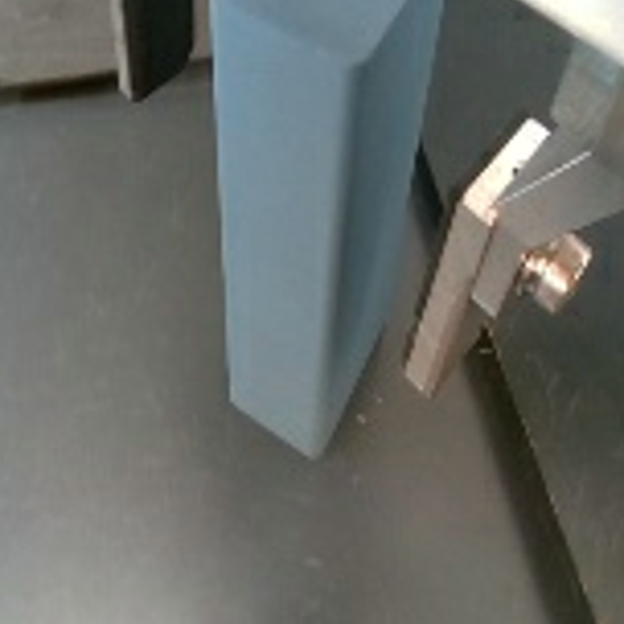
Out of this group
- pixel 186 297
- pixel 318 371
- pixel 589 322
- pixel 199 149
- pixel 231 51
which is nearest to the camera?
pixel 231 51

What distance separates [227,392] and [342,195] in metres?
0.083

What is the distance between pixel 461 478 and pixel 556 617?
35 mm

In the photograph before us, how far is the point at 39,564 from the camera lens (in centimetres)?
16.4

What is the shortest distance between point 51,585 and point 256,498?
5.7cm

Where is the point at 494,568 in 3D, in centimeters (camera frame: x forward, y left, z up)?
(17.5, -4.8, -5.1)

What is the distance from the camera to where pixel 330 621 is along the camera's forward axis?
0.164 m

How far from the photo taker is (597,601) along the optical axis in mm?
159

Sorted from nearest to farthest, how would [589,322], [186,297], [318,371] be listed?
[318,371] < [589,322] < [186,297]

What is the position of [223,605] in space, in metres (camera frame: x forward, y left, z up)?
(0.163, 0.023, -0.057)

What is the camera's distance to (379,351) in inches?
8.12

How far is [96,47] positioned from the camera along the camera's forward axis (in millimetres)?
253

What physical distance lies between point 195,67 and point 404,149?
0.141 metres

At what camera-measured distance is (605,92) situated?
9.4 centimetres

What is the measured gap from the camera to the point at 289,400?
0.173m

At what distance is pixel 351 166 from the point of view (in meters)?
0.123

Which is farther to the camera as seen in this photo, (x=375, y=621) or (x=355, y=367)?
(x=355, y=367)

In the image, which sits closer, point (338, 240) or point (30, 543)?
point (338, 240)

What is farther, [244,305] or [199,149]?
[199,149]

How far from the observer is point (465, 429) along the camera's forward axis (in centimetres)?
19.5

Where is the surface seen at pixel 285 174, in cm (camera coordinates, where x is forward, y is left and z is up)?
(12.9, 0.6, 2.1)

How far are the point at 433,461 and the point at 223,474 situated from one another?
6.0 cm

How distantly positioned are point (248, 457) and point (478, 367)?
2.93 inches
